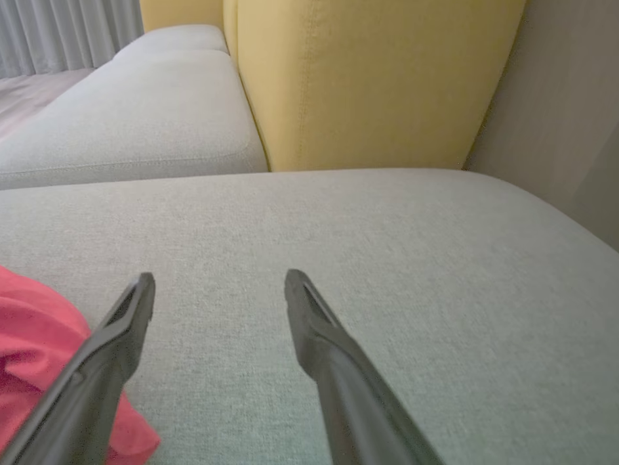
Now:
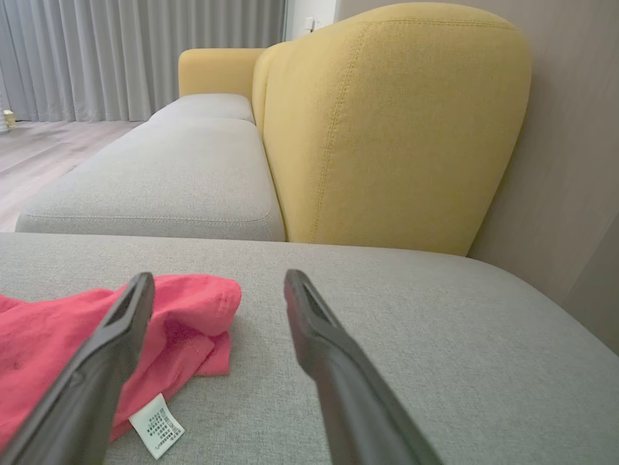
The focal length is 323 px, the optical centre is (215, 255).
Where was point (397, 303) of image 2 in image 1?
[391, 222]
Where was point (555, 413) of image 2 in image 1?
[570, 322]
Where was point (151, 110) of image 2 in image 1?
[115, 51]
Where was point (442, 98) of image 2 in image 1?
out of view
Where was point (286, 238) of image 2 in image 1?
[268, 168]
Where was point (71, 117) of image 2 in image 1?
[30, 70]
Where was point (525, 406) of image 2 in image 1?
[537, 317]
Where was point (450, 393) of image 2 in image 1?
[454, 311]
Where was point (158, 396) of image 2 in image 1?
hidden
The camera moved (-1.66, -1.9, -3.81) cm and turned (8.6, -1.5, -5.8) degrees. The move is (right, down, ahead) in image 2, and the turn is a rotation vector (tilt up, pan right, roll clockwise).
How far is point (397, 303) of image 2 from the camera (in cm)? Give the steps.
Same point in image 1: (391, 222)
Lens distortion: small
With the camera's turn undone = (391, 222) rotated by (-8.6, 1.5, 5.8) degrees = (402, 289)
Shift in y = 289 - 303 = -14 px
Pixels from centre = 289 - 255 = 34 px
Depth = (focal length * move down - pixels from centre * move ahead) / shift = (323 * (-1.9) - 34 * (-3.81)) / (-14) = (-613.7 - (-129.54)) / (-14) = -484.16 / (-14) = 34.6 cm
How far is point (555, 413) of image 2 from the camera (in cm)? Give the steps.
Same point in image 1: (570, 322)
Lens distortion: too large to triangulate
Depth by eye: about 23.0 cm
